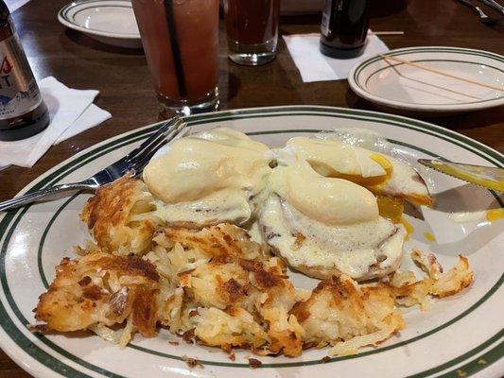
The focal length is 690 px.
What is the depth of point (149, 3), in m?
0.615
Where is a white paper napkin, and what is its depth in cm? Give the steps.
Position in the image: (322, 62)
Edges: (292, 58), (388, 50)
Span in pixels = √((388 - 292)² + (58 - 50)²) = 96 px
Actual span ≈ 10.8 cm
Depth = focal length × actual span / span in pixels = 690 × 10.8 / 96 = 77.6 cm
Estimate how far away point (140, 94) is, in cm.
72.5
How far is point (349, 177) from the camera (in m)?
0.538
